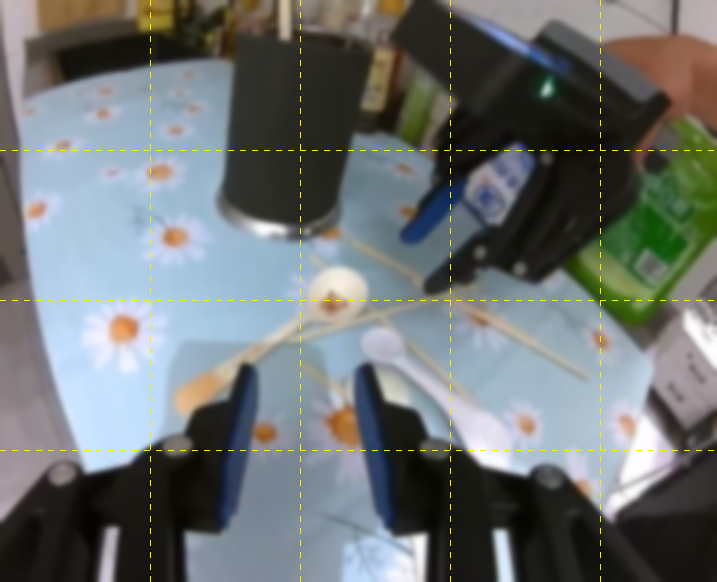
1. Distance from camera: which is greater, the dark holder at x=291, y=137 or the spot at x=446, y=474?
the dark holder at x=291, y=137
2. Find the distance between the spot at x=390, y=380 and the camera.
~25.3 cm
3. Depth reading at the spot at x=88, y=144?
~35.2 cm
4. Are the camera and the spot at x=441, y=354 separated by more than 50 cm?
no
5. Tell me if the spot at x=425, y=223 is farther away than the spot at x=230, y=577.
yes
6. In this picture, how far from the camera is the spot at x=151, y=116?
~42.4 cm
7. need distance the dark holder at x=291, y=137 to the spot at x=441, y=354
~19.2 cm
